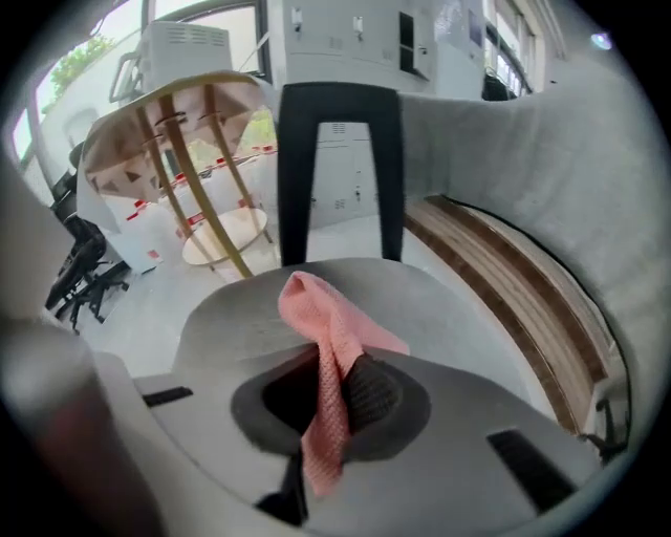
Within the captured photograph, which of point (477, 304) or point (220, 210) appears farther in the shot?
point (220, 210)

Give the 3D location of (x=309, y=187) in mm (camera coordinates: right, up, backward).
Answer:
(-28, 84, -156)

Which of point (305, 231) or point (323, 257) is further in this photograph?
point (323, 257)

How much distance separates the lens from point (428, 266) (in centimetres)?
78.8

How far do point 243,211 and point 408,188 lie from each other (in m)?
1.12

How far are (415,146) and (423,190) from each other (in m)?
0.36

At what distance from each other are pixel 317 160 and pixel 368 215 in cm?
52.4

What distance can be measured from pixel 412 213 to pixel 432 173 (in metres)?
0.44

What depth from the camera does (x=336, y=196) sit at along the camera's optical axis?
0.92 meters

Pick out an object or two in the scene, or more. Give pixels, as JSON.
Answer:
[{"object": "grey seat", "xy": [451, 304]}, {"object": "black armrest", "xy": [338, 100]}, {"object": "pink cloth", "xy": [332, 316]}]

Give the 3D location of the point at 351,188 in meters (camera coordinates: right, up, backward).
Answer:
(0.097, 0.480, -0.914)

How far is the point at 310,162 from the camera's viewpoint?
0.459ft

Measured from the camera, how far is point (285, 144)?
0.12 meters

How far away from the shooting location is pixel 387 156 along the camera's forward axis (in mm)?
151

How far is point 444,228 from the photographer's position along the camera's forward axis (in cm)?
85.5

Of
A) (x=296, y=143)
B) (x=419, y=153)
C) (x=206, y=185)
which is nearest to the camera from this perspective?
(x=296, y=143)

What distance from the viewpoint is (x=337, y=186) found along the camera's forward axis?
87.6 centimetres

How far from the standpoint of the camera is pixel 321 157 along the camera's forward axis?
73.8 cm
